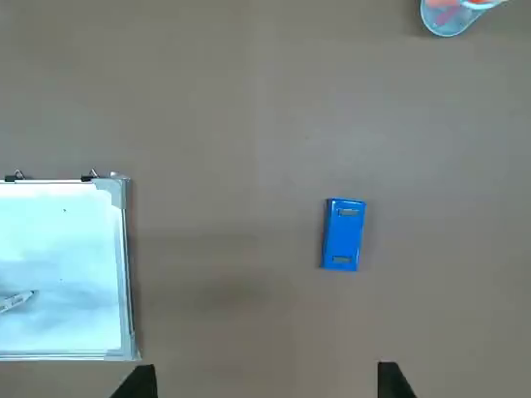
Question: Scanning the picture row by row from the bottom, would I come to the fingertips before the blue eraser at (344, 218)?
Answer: Yes.

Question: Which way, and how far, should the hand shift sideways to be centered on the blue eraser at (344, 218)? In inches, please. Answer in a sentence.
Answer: The lateral shift required before the jaws line up with the blue eraser at (344, 218) is 3.4 inches right.

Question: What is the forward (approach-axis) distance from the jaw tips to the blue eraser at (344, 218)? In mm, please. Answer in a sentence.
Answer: Only counting the approach direction, the blue eraser at (344, 218) is forward of the fingertip plane by 409 millimetres.

